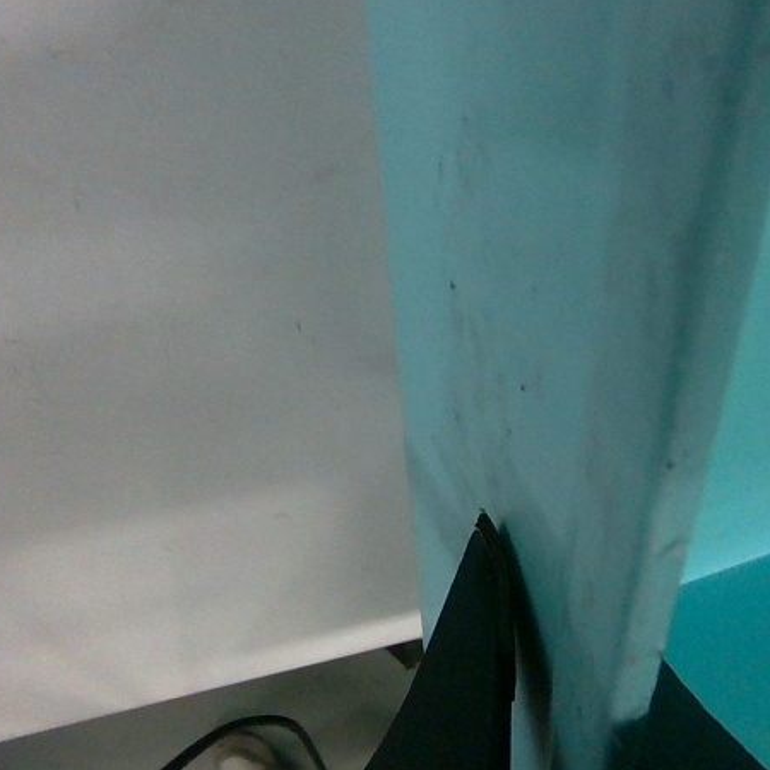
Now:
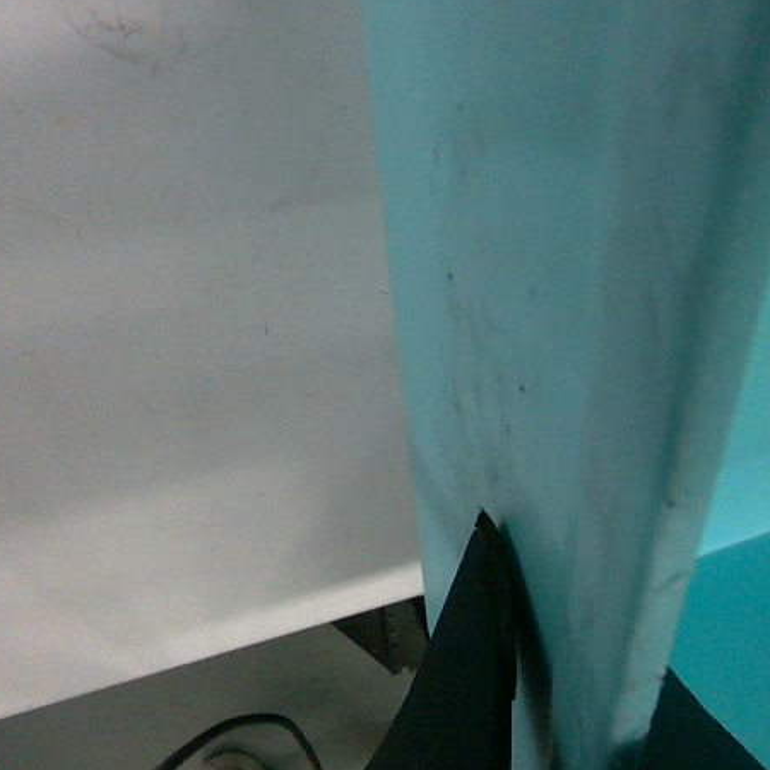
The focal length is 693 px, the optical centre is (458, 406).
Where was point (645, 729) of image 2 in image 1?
on the gripper
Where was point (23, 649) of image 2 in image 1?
[6, 675]
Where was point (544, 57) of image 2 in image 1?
moved
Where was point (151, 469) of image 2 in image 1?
[157, 483]
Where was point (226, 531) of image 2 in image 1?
[241, 554]
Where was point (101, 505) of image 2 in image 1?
[99, 521]
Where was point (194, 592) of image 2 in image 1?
[202, 620]
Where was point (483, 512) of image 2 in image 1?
on the gripper
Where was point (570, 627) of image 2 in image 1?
on the gripper
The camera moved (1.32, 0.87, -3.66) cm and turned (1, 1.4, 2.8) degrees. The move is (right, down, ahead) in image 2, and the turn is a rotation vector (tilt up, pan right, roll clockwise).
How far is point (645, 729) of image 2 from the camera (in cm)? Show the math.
Same point in image 1: it moves with the camera, so can't triangulate
Estimated depth ≈ 6.4 cm
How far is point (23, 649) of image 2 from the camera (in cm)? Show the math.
Same point in image 1: (6, 675)
Lens distortion: small
With the camera's turn undone = (6, 675) rotated by (-1, -1.4, -2.8) degrees = (-8, 716)
Shift in y = 716 - 649 = 67 px
Pixels from centre = 716 - 406 = 310 px
Depth = (focal length × move down - pixels from centre × move ahead) / shift = (693 × 0.87 - 310 × (-3.66)) / 67 = (602.91 - (-1134.6)) / 67 = 1737.51 / 67 = 25.9 cm
